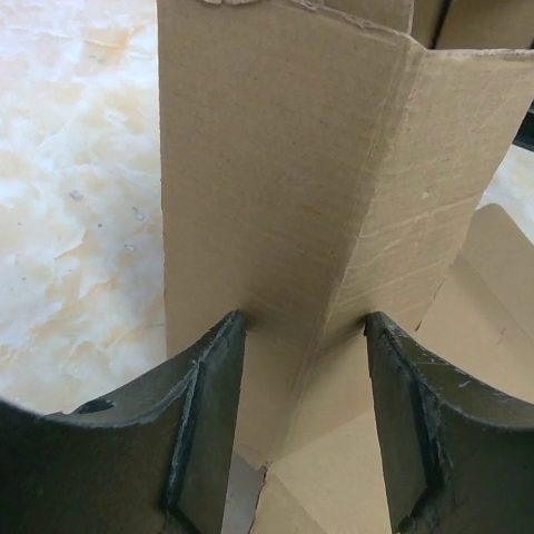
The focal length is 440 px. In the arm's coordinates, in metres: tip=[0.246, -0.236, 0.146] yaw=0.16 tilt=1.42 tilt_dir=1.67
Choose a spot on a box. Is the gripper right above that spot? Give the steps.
Box: at (333, 149)
Spot straight below the gripper: (311, 323)
Offset right in the image ≈ -0.018 m, ignoring height (the point only appears right of the landing spot because of the viewpoint)
Offset up in the image ≈ 0.019 m
Image right, in the arm's axes = (cos(yaw), sin(yaw)) = (cos(0.16), sin(0.16)) = (0.987, 0.159)
Image up, in the arm's axes = (-sin(yaw), cos(yaw)) = (-0.159, 0.987)
Move = offset right × image right + offset up × image up = -0.018 × (0.987, 0.159) + 0.019 × (-0.159, 0.987) = (-0.021, 0.016) m
Target = tip + move = (0.246, -0.236) + (-0.021, 0.016) = (0.225, -0.220) m
Distance to move = √((-0.021)² + 0.016²) = 0.026 m
Lined up (within 0.02 m)? 0.026 ≥ 0.02, so no
